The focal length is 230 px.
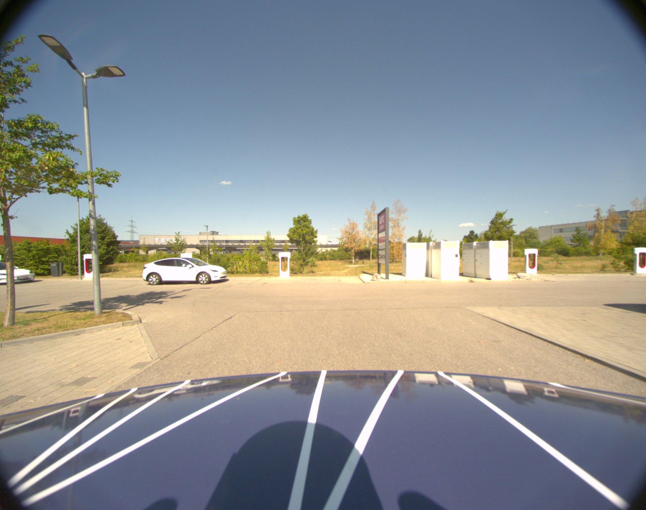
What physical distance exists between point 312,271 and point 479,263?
39.0 feet

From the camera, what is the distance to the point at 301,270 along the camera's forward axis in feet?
59.4

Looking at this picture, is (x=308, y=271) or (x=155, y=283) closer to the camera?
(x=155, y=283)

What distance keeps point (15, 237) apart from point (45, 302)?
391 feet

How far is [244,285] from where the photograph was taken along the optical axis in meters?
13.6

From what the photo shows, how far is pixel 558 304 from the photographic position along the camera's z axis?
6.97m

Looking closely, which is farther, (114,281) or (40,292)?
(114,281)

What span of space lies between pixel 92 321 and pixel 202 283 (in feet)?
26.0

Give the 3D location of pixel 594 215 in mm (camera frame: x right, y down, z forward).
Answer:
(44734, -6959, 37599)

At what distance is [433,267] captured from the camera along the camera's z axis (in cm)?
1414

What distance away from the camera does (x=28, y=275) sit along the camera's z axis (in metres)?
15.0

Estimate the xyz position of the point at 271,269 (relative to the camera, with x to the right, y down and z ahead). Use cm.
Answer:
(-466, 108, 1984)

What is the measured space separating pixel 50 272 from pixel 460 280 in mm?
31774

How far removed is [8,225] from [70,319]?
105 inches

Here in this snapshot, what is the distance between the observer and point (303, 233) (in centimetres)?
2089

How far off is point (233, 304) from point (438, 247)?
11664mm

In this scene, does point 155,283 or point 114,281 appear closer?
point 155,283

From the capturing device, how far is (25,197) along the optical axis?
16.3 ft

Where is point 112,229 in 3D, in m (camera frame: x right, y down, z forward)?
(-20.87, -2.73, 22.34)

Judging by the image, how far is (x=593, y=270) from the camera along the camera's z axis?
1896cm

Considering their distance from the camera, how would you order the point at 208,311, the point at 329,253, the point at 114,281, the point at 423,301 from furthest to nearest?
the point at 329,253 → the point at 114,281 → the point at 423,301 → the point at 208,311

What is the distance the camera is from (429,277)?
1475 centimetres

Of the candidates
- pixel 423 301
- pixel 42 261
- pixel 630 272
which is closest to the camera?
pixel 423 301
